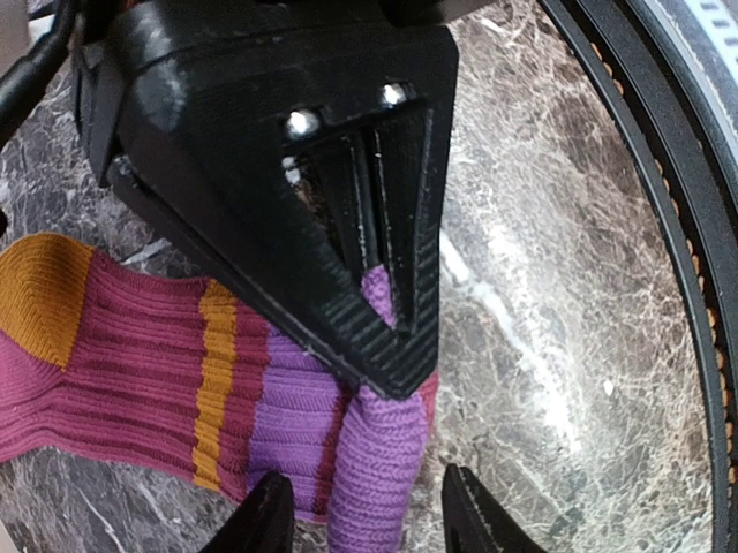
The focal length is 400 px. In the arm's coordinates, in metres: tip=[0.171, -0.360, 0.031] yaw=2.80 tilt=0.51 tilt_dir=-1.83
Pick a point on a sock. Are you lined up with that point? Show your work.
Sock: pixel (129, 368)
Going straight down, the gripper lands at: (368, 487)
Offset right in the picture ≈ -0.076 m
Offset up in the picture ≈ 0.028 m
Picture right, in the arm's axes = (cos(yaw), sin(yaw)) = (cos(2.80), sin(2.80)) = (-0.942, 0.335)
Picture up, in the arm's axes = (-sin(yaw), cos(yaw)) = (-0.335, -0.942)
Move = offset right * picture right + offset up * picture up = -0.076 * (-0.942, 0.335) + 0.028 * (-0.335, -0.942) = (0.062, -0.052) m
Target = tip + move = (0.171, -0.360) + (0.062, -0.052) = (0.233, -0.412) m
Distance to move = sqrt(0.062^2 + (-0.052)^2) = 0.081 m
Lined up (within 0.02 m)? 0.081 >= 0.02, so no
